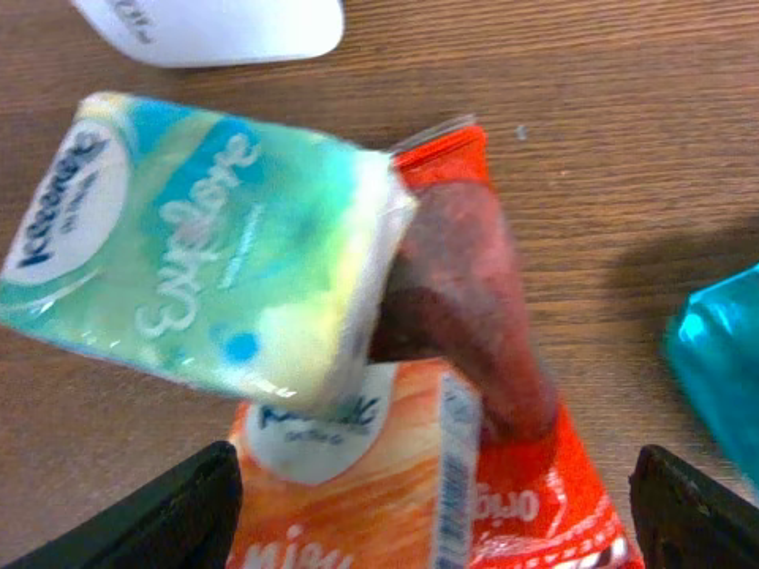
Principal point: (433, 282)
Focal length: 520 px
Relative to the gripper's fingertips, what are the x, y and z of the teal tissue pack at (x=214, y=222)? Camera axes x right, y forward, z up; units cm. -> (-4.1, 0.1, 4.6)
